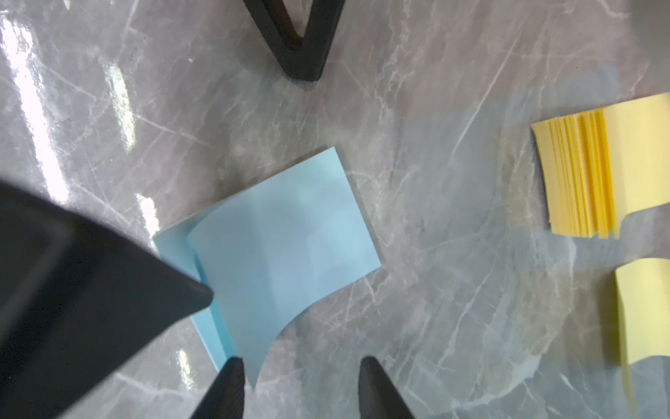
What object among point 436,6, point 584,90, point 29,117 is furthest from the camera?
point 584,90

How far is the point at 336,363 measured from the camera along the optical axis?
148 millimetres

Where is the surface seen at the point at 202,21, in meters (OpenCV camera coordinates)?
(-0.053, -0.070, 0.119)

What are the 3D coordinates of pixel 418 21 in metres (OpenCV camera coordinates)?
(0.037, -0.080, 0.145)

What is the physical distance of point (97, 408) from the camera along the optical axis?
0.121 meters

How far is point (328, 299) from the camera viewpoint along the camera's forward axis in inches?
5.67

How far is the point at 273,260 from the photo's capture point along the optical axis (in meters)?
0.127

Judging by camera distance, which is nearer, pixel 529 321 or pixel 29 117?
pixel 29 117

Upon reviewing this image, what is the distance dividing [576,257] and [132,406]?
0.719 feet

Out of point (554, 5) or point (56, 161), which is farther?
point (554, 5)

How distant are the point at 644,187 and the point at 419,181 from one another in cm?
12.0

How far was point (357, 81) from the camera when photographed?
0.457 ft

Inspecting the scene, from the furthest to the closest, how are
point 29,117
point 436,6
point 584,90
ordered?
1. point 584,90
2. point 436,6
3. point 29,117

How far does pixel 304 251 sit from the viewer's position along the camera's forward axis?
13.1 centimetres

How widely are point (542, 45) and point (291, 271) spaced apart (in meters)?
0.159

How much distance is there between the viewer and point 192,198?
0.407ft

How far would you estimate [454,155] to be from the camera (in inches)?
6.12

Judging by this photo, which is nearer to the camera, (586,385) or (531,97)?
(531,97)

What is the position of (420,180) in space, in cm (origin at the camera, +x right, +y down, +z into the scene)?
(3.8, -1.3, 15.2)

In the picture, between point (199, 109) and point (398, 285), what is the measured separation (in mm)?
113

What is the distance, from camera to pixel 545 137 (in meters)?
0.160

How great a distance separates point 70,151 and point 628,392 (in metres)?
0.295

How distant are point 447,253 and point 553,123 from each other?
7.3 cm
